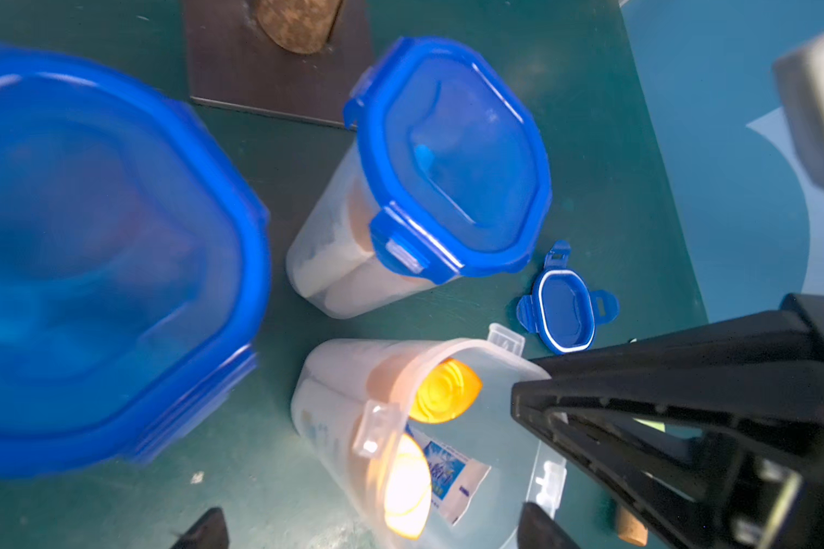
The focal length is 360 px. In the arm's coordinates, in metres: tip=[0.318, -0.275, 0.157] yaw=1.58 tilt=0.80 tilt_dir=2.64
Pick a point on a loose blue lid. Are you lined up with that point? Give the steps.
Loose blue lid: at (562, 304)
Where the gripper would land if lowered straight down: (263, 444)
Gap right in the image ~ 0.279 m
Gap up in the image ~ 0.106 m
Image right, in the arm's axes = (cos(yaw), sin(yaw)) = (cos(1.58), sin(1.58)) = (-0.009, 1.000)
Image up, in the arm's axes = (-sin(yaw), cos(yaw)) = (-1.000, -0.009)
Move = gap right * image right + gap up * image up = 0.279 * (-0.009, 1.000) + 0.106 * (-1.000, -0.009) = (-0.109, 0.278) m
Goal = tip + move = (0.318, -0.275) + (-0.109, 0.278) = (0.209, 0.003) m
Distance to move = sqrt((-0.109)**2 + 0.278**2) = 0.299 m
Lined up (within 0.02 m)? 0.299 >= 0.02, so no
